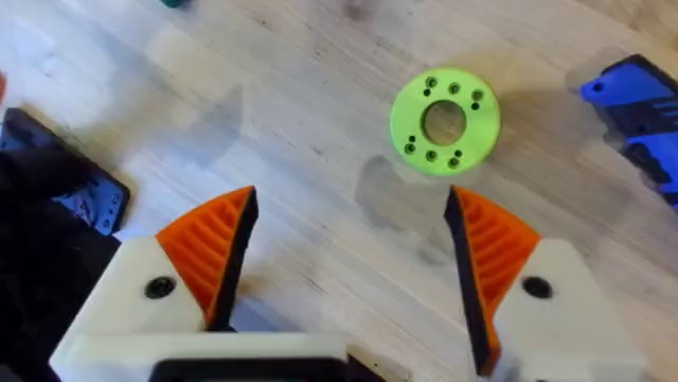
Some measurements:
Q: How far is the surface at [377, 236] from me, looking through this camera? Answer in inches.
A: 14.9 inches.
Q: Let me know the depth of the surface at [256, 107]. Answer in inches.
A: 15.4 inches.
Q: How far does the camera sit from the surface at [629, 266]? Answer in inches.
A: 12.5 inches.
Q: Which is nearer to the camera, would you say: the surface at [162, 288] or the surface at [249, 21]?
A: The surface at [162, 288].
